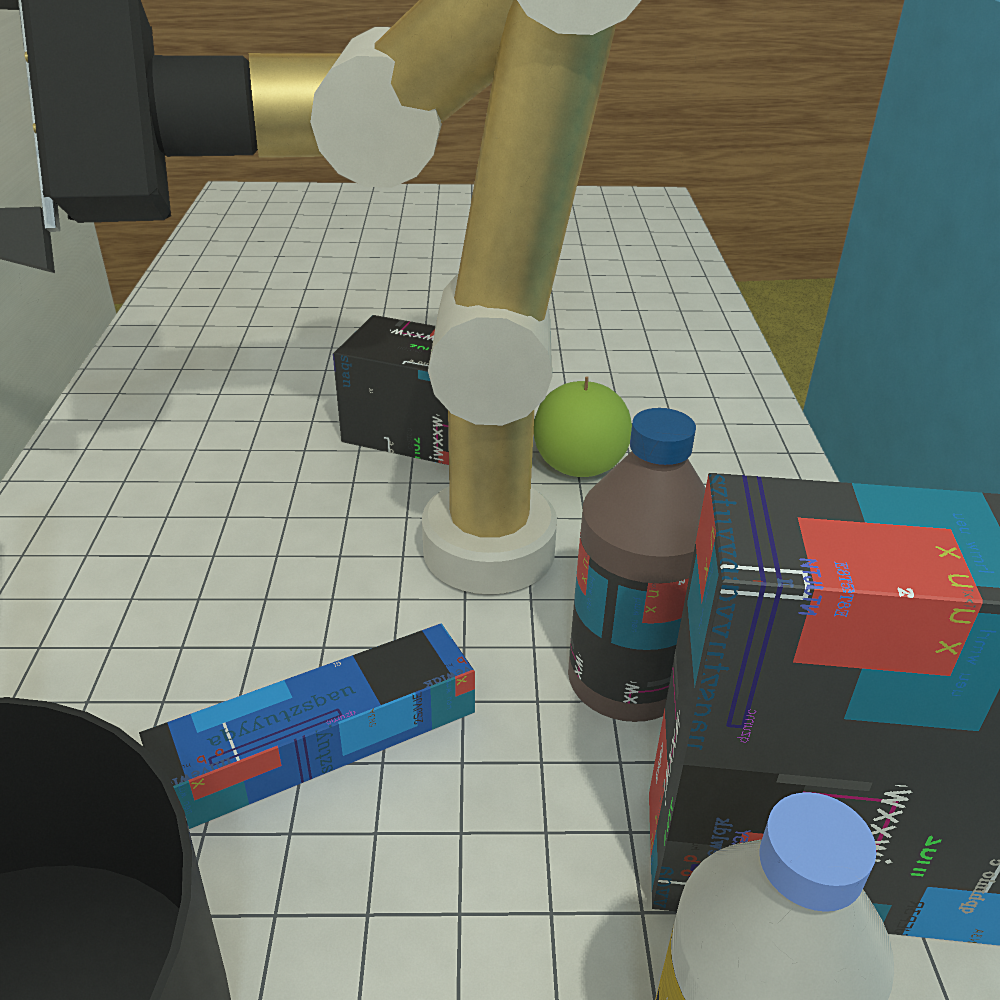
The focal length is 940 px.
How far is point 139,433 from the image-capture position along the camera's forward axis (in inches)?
29.38

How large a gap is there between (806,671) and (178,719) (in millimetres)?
309

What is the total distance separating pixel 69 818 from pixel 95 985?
0.231ft

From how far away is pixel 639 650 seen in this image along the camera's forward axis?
490 millimetres

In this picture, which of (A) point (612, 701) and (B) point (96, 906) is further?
(A) point (612, 701)

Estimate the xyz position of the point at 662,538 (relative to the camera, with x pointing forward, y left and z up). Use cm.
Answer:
(45.1, -7.8, -1.8)

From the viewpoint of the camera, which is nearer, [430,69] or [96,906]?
[96,906]

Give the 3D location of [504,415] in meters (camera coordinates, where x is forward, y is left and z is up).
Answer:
(0.528, -0.003, 0.047)

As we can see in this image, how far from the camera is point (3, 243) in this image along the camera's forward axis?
482mm

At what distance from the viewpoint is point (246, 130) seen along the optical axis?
49.3cm

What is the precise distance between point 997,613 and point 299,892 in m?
0.323

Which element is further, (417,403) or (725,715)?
(417,403)

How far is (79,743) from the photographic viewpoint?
1.266 feet

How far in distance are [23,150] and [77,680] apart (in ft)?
2.572

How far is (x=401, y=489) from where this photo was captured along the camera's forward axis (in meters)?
0.693

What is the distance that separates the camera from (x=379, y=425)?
2.356ft

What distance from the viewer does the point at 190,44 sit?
2.628 m
